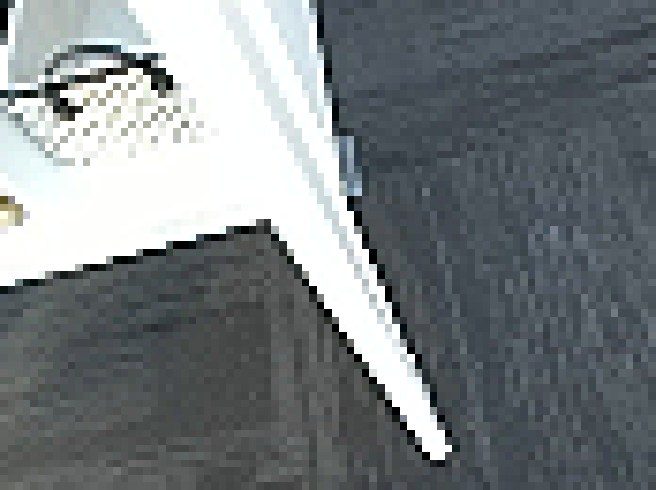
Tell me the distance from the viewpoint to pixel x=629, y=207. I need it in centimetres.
84 cm.
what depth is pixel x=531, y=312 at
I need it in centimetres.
82 cm.
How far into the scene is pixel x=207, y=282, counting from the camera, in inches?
37 in.
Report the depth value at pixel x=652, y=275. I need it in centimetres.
80 cm.
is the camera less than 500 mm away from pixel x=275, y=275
No.
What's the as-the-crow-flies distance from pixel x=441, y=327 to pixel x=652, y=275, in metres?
0.27 m.
